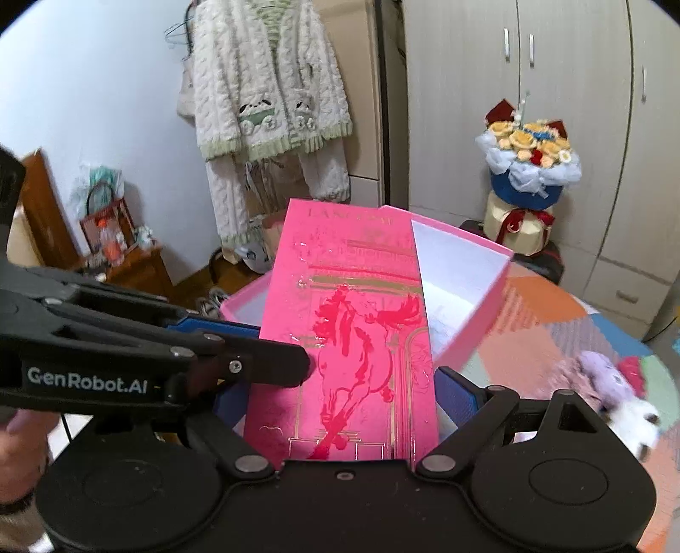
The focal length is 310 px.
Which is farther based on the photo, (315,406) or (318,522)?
(315,406)

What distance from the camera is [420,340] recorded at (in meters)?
0.153

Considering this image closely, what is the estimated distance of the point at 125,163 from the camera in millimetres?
1051

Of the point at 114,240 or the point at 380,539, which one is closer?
the point at 380,539

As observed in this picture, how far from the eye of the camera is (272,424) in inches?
4.51

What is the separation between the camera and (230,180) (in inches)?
36.80

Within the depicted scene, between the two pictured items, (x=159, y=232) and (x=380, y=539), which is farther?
(x=159, y=232)

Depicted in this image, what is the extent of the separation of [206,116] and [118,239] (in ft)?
1.894

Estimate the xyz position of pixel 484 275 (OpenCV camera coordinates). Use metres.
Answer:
(0.184, -0.035, 0.389)

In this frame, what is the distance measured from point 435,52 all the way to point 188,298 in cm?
157.0

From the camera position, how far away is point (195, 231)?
1.493m

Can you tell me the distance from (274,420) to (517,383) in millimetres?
323

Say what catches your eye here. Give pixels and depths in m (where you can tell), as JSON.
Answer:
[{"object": "open pink box", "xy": [480, 315]}, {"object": "knitted cardigan", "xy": [263, 94], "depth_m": 0.795}, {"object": "flower bouquet", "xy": [527, 162], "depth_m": 0.563}, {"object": "patchwork cloth", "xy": [552, 306], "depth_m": 0.436}]

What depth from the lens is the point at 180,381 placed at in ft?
0.232

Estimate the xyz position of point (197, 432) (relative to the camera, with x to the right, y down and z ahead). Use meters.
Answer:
(-0.035, 0.031, 0.065)

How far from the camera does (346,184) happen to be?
127.4 cm

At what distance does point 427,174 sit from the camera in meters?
0.977

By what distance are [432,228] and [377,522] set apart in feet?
1.349
